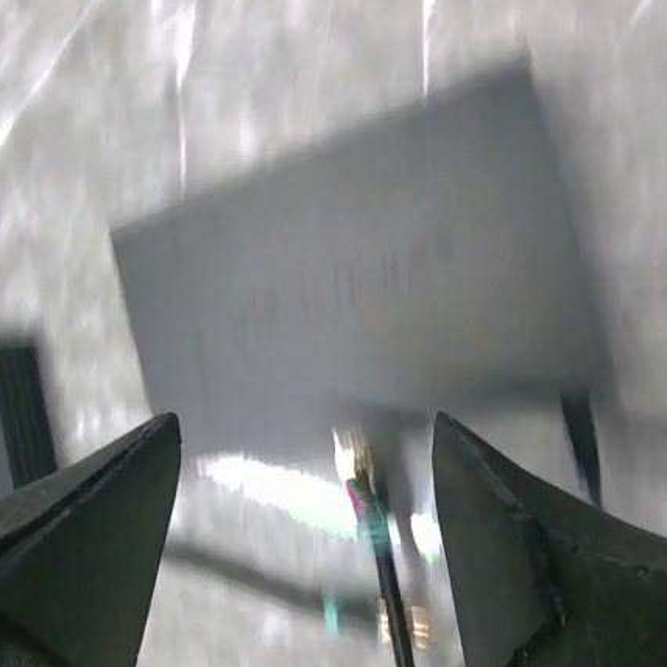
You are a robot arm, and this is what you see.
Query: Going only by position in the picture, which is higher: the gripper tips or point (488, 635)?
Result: The gripper tips
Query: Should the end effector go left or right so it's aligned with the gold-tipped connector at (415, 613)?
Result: Right
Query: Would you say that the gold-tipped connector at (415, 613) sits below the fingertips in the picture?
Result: Yes
